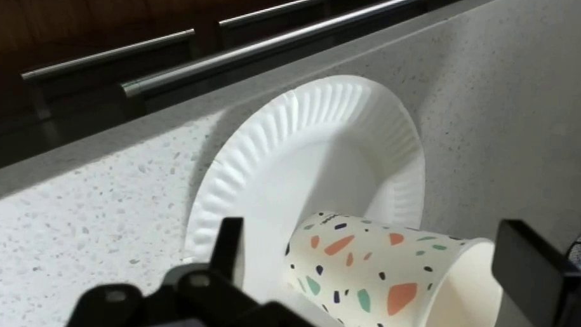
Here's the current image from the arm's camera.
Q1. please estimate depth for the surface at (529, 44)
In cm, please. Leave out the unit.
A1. 49.1

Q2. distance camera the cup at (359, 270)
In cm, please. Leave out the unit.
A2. 25.4

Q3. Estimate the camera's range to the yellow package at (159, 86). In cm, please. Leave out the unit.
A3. yellow package not visible

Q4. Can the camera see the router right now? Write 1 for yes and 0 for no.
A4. 0

